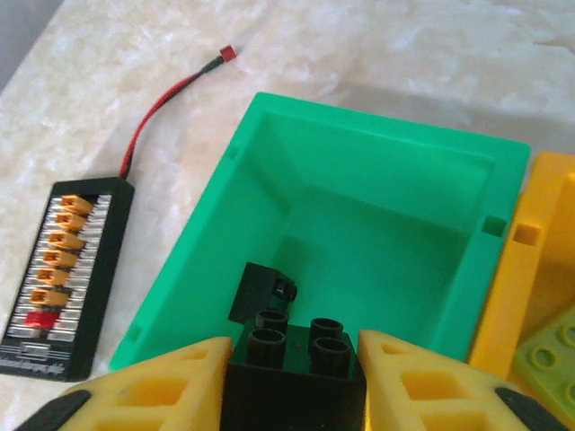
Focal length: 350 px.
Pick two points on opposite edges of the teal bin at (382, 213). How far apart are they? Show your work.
Actual size ≈ 12.1 cm
Edges: (183, 229), (488, 288)
Size in the image = √((488 − 183)² + (288 − 229)²) = 311 px
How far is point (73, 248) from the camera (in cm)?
25.5
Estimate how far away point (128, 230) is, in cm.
26.7
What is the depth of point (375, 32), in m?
0.27
